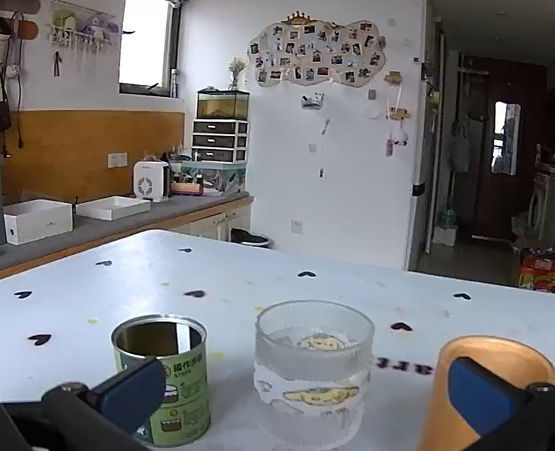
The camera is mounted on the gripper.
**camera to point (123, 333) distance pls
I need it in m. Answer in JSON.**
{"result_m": 0.319}

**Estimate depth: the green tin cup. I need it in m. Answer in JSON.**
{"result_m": 0.300}

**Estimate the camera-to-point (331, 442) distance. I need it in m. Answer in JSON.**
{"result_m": 0.238}

